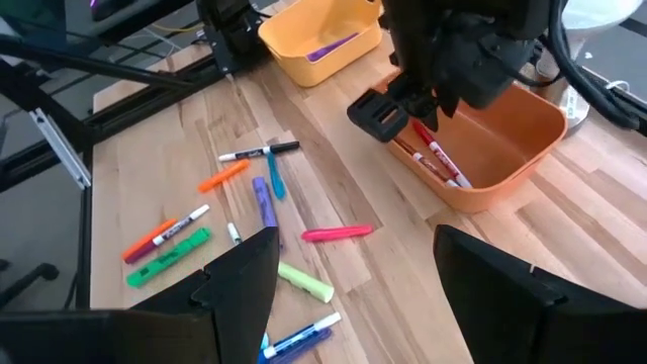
Q1. Which direction should the black-capped white marker at column 284, row 147 be nudged, left or right, to bring it sideways toward the red marker at column 446, row 160 in the picture?
A. right
B. left
A1. A.

Q2. Which has fewer pixel columns between it and the image's right edge: the red marker at column 446, row 160 or the black-capped white marker at column 284, row 147?
A. the red marker
B. the black-capped white marker
A2. A.

